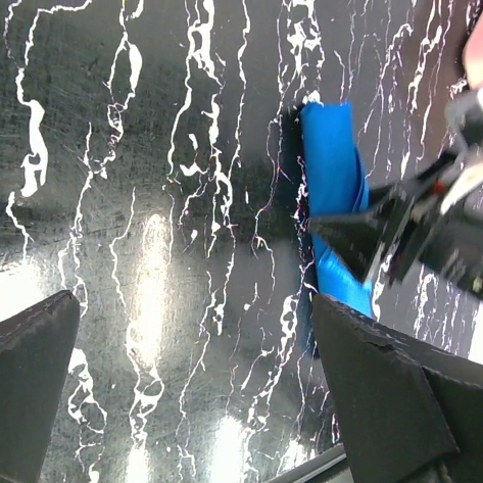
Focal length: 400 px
Prompt: How far must you still advance to be level with the blue cloth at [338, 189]?
Response: 18.6 cm

Prompt: How far do the fingertips need to slide left or right to match up with the blue cloth?
Response: right: 12.1 cm

